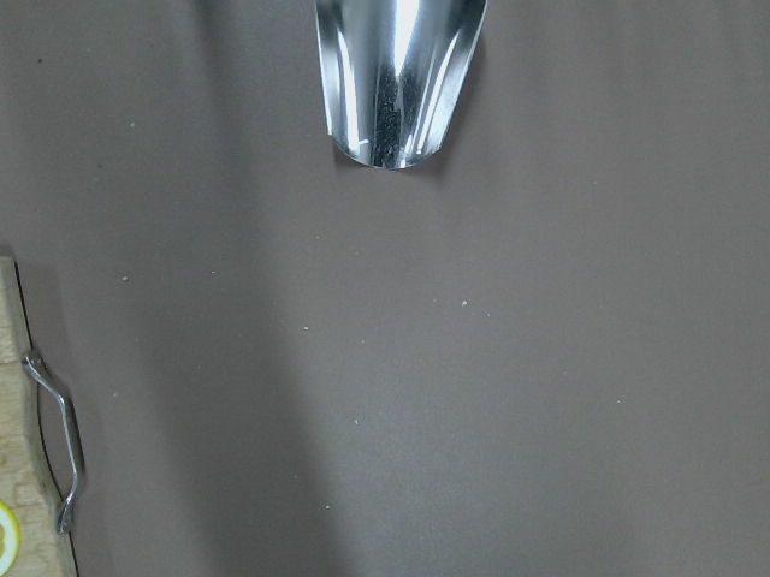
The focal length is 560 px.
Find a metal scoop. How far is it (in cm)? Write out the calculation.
Location: (397, 72)
Edges: (321, 84), (463, 84)
Span in pixels = 463 - 321 = 142 px
True span ≈ 8.2 cm
Distance from the camera = focal length * true span / span in pixels = 560 * 8.2 / 142 = 32.3 cm
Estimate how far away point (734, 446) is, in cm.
36.8
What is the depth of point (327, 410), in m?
0.36
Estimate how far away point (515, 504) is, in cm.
36.6
